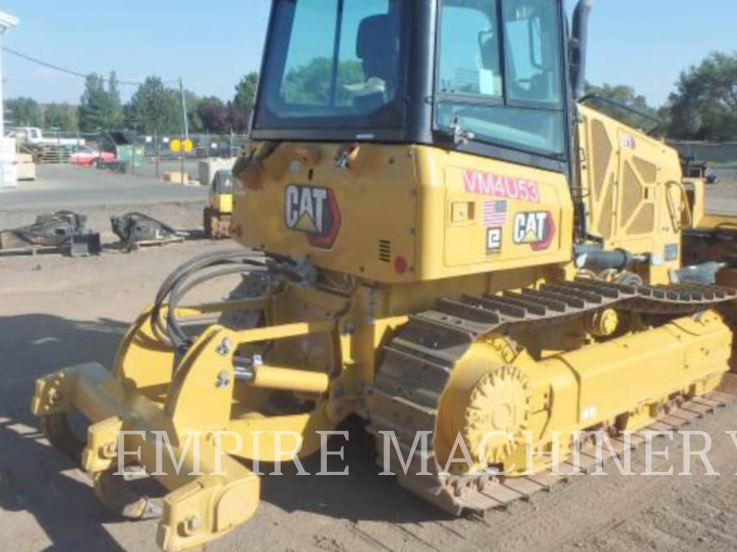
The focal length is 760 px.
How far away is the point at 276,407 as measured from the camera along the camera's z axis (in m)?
4.60

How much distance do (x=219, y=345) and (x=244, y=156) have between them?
1640 millimetres

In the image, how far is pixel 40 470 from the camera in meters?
4.46

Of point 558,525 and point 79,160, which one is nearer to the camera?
point 558,525

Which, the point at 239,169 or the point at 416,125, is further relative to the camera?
the point at 239,169

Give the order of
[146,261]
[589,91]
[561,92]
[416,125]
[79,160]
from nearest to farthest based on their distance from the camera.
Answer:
[416,125] < [561,92] < [589,91] < [146,261] < [79,160]

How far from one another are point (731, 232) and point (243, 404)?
177 inches

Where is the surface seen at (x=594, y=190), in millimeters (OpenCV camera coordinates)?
(1480, -558, 4857)

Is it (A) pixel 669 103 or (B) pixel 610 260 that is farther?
(A) pixel 669 103

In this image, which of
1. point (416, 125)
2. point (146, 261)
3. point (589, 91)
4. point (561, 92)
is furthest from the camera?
point (146, 261)

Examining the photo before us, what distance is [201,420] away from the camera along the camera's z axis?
348 centimetres

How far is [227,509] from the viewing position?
10.00 feet

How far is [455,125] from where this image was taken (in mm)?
3680

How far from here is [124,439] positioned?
3.57m

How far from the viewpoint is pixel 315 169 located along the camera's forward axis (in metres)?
4.11

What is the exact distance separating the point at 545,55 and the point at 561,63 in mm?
132

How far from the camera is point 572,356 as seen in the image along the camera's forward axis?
14.1 feet

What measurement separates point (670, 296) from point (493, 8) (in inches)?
83.7

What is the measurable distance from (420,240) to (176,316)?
1.65 meters

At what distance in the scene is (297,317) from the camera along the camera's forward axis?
4633 millimetres

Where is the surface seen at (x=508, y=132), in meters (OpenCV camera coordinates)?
(0.74, -0.77, 3.97)

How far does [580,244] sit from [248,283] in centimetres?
213

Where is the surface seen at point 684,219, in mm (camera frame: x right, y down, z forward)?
(2647, -472, 6201)
